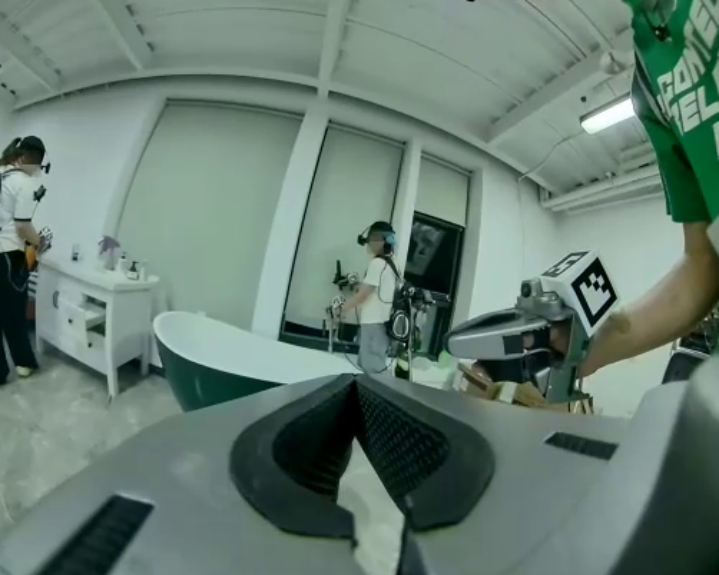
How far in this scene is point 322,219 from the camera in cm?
178.9

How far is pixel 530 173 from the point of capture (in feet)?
6.28

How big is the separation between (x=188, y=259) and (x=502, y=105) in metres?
3.07

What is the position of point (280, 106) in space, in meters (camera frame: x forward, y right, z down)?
(1.549, -0.730, -1.681)

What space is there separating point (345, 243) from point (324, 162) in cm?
78.7

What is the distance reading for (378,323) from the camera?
1.45m

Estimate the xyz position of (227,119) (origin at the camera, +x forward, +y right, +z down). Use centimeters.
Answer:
(149.4, -124.8, -158.1)

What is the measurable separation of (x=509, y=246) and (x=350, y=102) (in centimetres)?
216.3

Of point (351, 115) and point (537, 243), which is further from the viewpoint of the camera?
point (537, 243)

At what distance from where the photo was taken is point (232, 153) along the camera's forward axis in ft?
5.06

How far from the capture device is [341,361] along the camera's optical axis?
149.3 centimetres

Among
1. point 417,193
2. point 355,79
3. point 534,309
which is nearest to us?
point 534,309

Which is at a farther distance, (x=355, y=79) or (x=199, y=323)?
(x=355, y=79)

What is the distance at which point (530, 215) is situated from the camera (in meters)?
2.15

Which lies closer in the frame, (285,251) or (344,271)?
(285,251)

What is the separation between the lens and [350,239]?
185.4cm

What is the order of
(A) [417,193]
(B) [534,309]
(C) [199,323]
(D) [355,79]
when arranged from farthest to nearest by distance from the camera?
(A) [417,193] → (D) [355,79] → (C) [199,323] → (B) [534,309]

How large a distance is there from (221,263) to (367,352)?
1.35 metres

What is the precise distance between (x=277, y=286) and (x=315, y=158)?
3.601 ft

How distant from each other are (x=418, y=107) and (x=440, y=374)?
8.069 ft

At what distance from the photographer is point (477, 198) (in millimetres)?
2017

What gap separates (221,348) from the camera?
1277 mm

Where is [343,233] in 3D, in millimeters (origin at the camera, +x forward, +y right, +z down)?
(1837, -142, -467)
